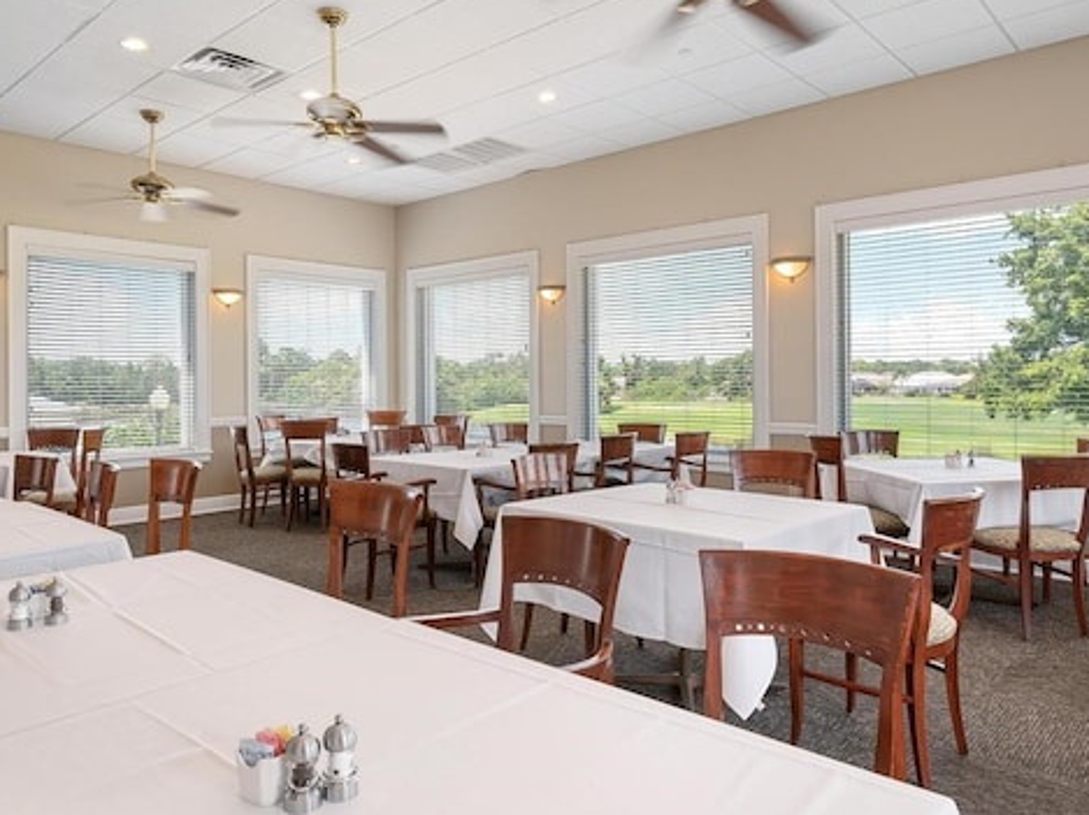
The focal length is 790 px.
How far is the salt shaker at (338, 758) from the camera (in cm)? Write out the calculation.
Edge pixels: (339, 715), (341, 803)
Real size: about 11.0 cm
Apparent size = sqrt((341 - 339)^2 + (803 - 715)^2) = 88 px
Depth = focal length * real size / apparent size = 790 * 11.0 / 88 = 98.8 cm
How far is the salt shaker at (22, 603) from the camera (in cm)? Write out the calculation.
Edge pixels: (21, 580), (17, 631)
Real size: about 10.5 cm
Apparent size = sqrt((21 - 17)^2 + (631 - 580)^2) = 51 px
Depth = focal length * real size / apparent size = 790 * 10.5 / 51 = 162.6 cm
